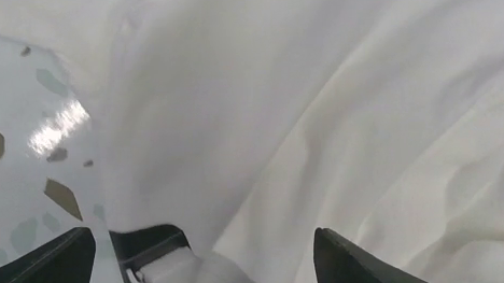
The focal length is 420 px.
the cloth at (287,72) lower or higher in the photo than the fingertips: Higher.
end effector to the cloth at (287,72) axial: 92 mm.
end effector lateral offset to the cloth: Right 39 mm.
